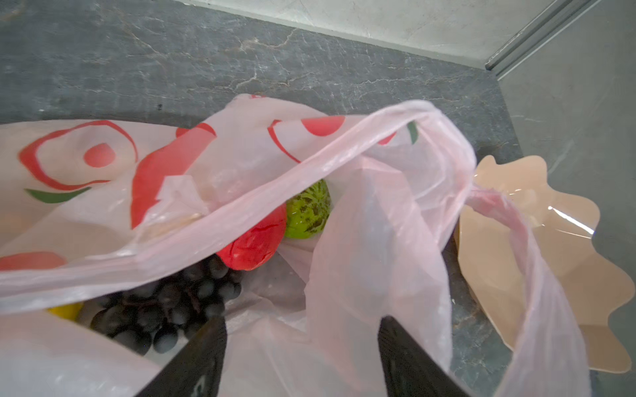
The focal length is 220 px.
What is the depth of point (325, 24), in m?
0.39
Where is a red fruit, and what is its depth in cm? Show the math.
Pixel: (250, 251)
Edges: (228, 267), (285, 224)
Size in the image = sqrt((285 - 228)^2 + (267 - 224)^2) = 71 px
Actual size: about 5.5 cm
Depth = focal length * actual size / size in the image = 220 * 5.5 / 71 = 17.0 cm
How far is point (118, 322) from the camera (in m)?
0.17
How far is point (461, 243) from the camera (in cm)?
29.8
